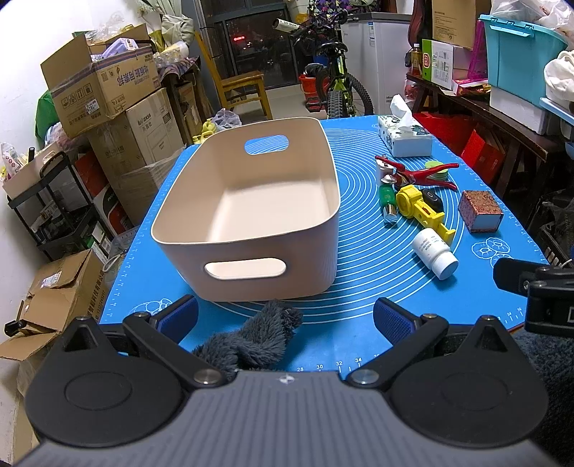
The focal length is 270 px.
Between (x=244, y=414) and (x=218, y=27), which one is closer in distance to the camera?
(x=244, y=414)

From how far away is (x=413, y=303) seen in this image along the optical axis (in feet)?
0.92

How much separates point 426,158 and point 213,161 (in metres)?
0.43

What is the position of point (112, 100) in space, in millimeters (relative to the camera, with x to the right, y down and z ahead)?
(-631, -480, 716)

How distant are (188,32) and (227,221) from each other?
1.81 metres

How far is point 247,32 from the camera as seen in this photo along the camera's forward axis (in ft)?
8.10

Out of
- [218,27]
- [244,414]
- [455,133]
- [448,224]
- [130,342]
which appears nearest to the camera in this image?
[244,414]

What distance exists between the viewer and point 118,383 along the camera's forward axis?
48mm

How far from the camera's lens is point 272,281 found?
10.80 inches

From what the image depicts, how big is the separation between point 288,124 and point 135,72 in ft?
2.91

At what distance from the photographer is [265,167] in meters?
0.49

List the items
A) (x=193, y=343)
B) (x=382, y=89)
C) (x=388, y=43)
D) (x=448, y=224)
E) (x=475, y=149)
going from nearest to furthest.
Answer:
(x=193, y=343), (x=448, y=224), (x=475, y=149), (x=388, y=43), (x=382, y=89)

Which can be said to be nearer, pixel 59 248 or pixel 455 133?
pixel 59 248

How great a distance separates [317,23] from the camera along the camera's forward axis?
43.63 inches

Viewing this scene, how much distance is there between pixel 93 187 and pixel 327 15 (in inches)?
79.56

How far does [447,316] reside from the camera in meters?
0.26

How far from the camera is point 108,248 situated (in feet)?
3.43

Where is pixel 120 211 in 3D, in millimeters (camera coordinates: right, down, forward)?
(-827, -112, 1132)

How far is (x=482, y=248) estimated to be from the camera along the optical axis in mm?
311

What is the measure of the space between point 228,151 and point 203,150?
0.06 meters

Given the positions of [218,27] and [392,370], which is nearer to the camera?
[392,370]

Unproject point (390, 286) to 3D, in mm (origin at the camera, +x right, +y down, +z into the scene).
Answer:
(124, 63, 303)

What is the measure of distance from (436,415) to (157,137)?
49.59 inches
